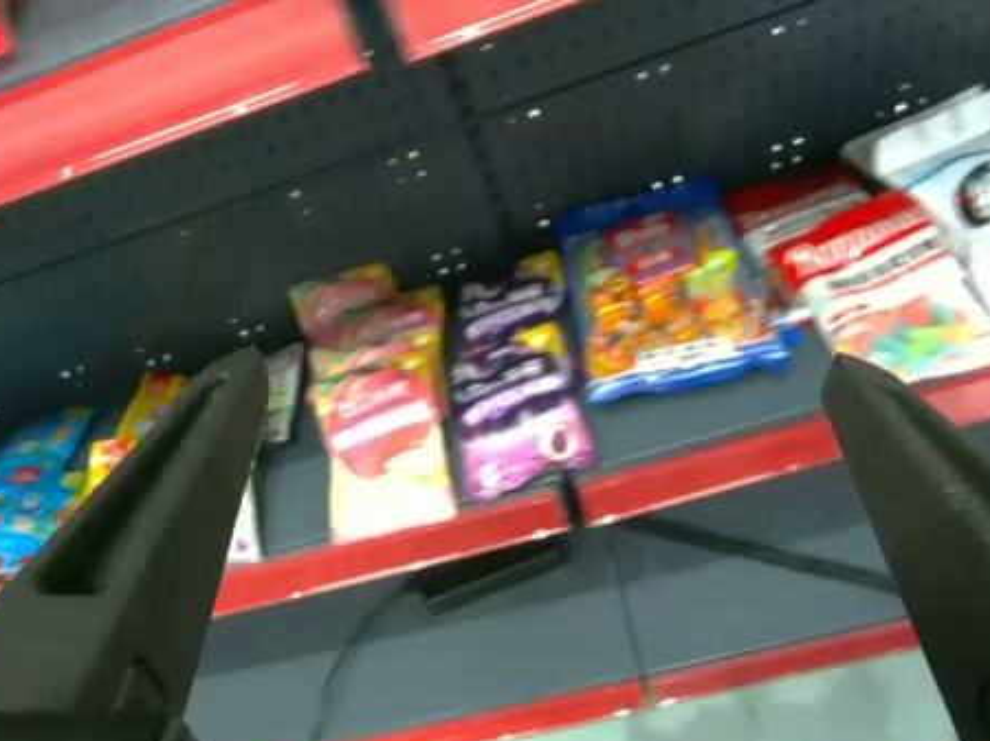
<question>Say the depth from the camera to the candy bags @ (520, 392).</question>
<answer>62.4 centimeters</answer>
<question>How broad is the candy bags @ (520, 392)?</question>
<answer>11.8 centimeters</answer>
